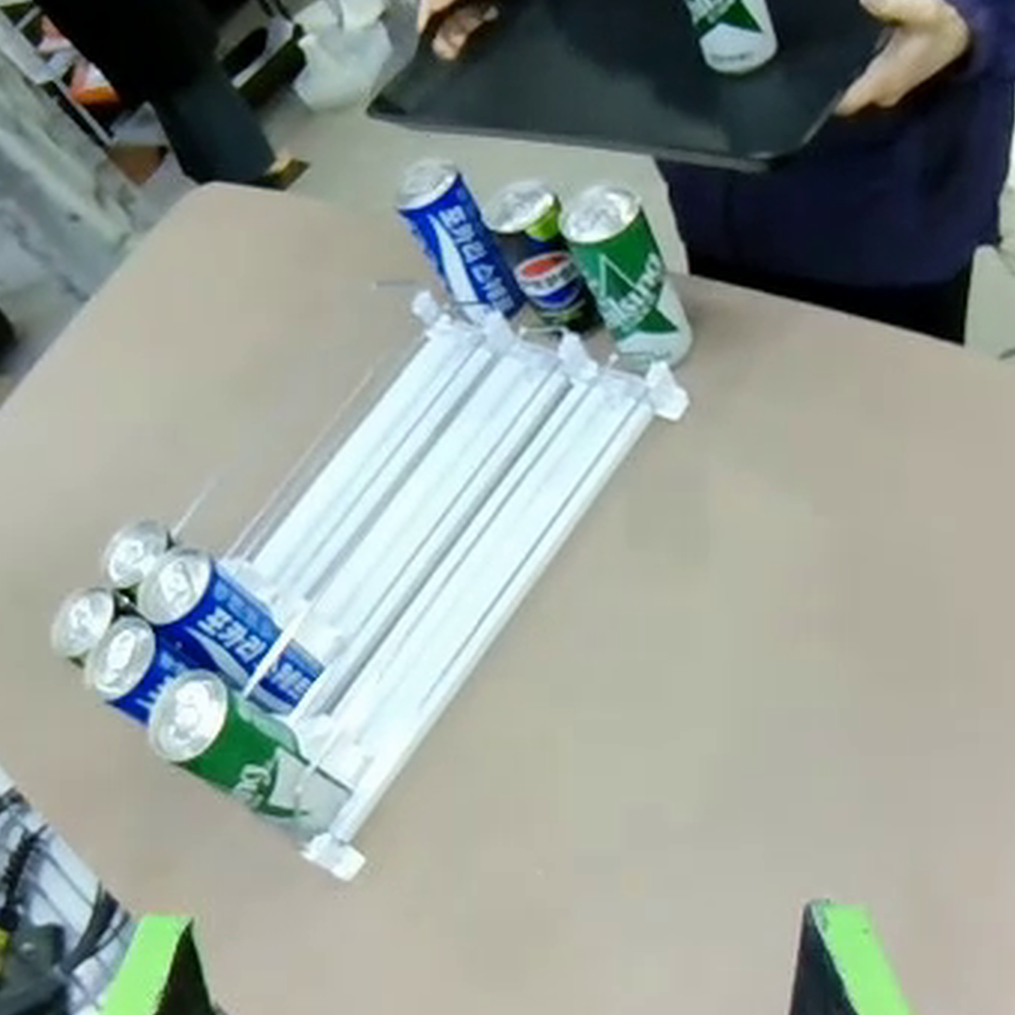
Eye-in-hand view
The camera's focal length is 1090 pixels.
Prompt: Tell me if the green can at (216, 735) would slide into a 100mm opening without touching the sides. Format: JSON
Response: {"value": true}

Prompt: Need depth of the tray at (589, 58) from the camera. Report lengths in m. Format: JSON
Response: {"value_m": 0.687}

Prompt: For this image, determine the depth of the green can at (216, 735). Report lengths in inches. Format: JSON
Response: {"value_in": 21.4}

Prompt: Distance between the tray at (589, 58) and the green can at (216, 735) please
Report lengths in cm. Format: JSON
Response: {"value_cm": 50.6}

